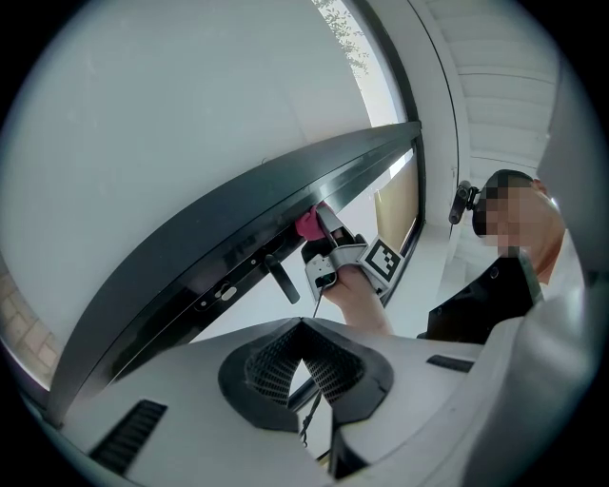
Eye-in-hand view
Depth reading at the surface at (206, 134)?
16.7 cm
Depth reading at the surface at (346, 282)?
21.5 cm
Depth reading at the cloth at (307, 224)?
25.7 cm
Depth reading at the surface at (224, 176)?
19.8 cm
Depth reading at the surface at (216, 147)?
18.2 cm
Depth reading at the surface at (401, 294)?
74.6 cm
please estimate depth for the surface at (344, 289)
21.5 cm
